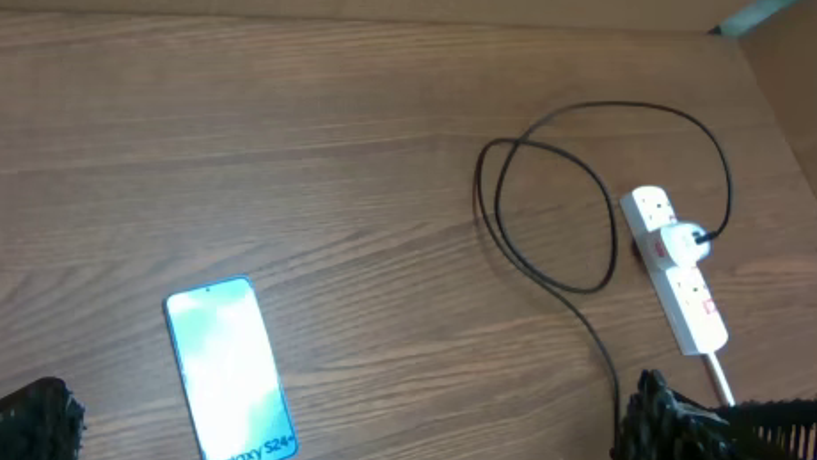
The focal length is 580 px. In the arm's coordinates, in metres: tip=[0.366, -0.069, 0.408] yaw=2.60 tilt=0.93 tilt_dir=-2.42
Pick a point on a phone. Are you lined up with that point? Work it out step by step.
Phone: at (230, 377)
Where the gripper would land if it went straight down: (159, 447)
Gap right in the picture ≈ 0.049 m
Gap up in the picture ≈ 0.055 m
Picture right, in the arm's axes = (cos(yaw), sin(yaw)) = (cos(2.60), sin(2.60)) = (-0.857, 0.516)
Picture up, in the arm's axes = (-sin(yaw), cos(yaw)) = (-0.516, -0.857)
Move = gap right * picture right + gap up * picture up = 0.049 * (-0.857, 0.516) + 0.055 * (-0.516, -0.857) = (-0.070, -0.022) m
New position = tip + move = (0.366, -0.069) + (-0.070, -0.022) = (0.296, -0.091) m
Length of the move = sqrt((-0.070)^2 + (-0.022)^2) = 0.073 m
Lined up (within 0.02 m)? 0.073 >= 0.02, so no
